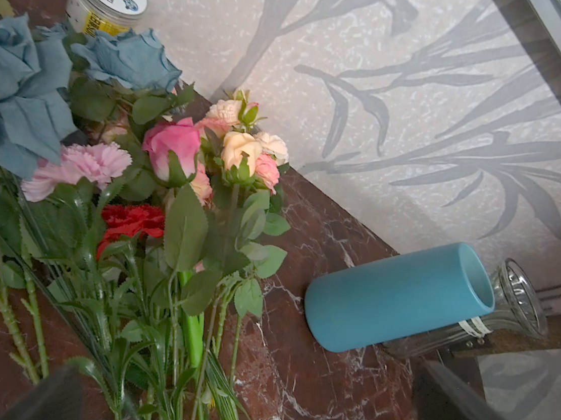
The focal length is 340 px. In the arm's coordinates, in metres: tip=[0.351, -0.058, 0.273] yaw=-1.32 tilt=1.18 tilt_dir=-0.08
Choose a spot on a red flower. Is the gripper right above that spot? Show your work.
Red flower: at (140, 218)
Going straight down, the gripper lands at: (38, 415)
Gap right in the picture ≈ 0.018 m
Gap up in the picture ≈ 0.130 m
Picture right, in the arm's axes = (cos(yaw), sin(yaw)) = (cos(-1.32), sin(-1.32)) = (0.248, -0.969)
Picture up, in the arm's axes = (-sin(yaw), cos(yaw)) = (0.969, 0.248)
Move = gap right · picture right + gap up · picture up = 0.018 · (0.248, -0.969) + 0.130 · (0.969, 0.248) = (0.130, 0.015) m
Goal = tip + move = (0.351, -0.058) + (0.130, 0.015) = (0.481, -0.043) m
Length of the move = √(0.130² + 0.015²) = 0.131 m
Lined up (within 0.02 m)? 0.131 ≥ 0.02, so no
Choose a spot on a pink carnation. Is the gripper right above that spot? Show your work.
Pink carnation: at (99, 161)
Going straight down, the gripper lands at: (38, 415)
Gap right in the picture ≈ -0.030 m (as if seen from straight overhead; perspective puts the point's pixel right of the landing spot)
Gap up in the picture ≈ 0.139 m
Picture right, in the arm's axes = (cos(yaw), sin(yaw)) = (cos(-1.32), sin(-1.32)) = (0.248, -0.969)
Picture up, in the arm's axes = (-sin(yaw), cos(yaw)) = (0.969, 0.248)
Move = gap right · picture right + gap up · picture up = -0.030 · (0.248, -0.969) + 0.139 · (0.969, 0.248) = (0.127, 0.064) m
Goal = tip + move = (0.351, -0.058) + (0.127, 0.064) = (0.478, 0.006) m
Length of the move = √(0.127² + 0.064²) = 0.142 m
Lined up (within 0.02 m)? 0.142 ≥ 0.02, so no
